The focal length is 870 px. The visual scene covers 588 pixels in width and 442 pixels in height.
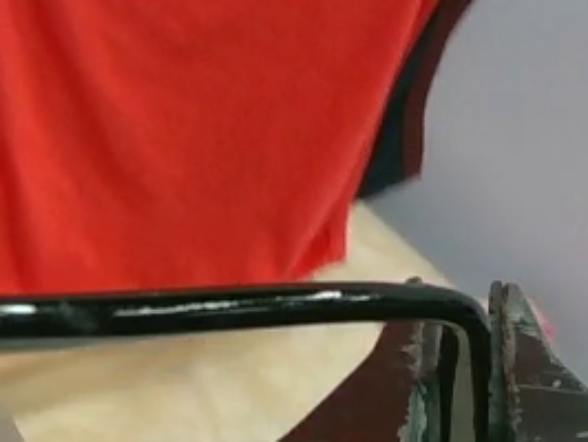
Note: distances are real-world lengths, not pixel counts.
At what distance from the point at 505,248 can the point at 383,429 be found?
867 mm

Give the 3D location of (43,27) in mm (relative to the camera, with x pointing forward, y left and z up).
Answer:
(487, 130, 103)

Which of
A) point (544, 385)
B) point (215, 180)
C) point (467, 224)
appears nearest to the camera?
point (544, 385)

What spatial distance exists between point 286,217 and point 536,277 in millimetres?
462

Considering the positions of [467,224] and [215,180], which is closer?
[215,180]

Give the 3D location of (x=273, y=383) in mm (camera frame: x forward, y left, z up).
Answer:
(645, 13, -117)

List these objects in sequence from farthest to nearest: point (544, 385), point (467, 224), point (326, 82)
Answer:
1. point (467, 224)
2. point (326, 82)
3. point (544, 385)

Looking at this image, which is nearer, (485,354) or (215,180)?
(485,354)

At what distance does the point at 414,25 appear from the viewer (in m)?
0.473

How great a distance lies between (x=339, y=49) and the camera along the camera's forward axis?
0.478 meters

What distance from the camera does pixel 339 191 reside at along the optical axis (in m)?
0.518

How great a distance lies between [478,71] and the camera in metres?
0.938

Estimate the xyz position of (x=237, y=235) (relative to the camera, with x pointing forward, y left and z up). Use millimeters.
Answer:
(530, 31, -8)

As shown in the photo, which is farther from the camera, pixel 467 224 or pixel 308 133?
pixel 467 224

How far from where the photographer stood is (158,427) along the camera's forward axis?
1.862ft

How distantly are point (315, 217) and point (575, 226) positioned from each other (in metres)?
0.439

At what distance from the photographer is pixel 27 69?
1.613ft

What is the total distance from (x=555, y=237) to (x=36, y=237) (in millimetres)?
548

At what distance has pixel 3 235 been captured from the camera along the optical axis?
519mm

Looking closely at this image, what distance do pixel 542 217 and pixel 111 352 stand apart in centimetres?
50.4

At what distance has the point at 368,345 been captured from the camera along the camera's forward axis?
2.406 feet

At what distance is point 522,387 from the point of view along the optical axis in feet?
0.311

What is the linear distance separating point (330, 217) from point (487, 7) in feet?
1.613
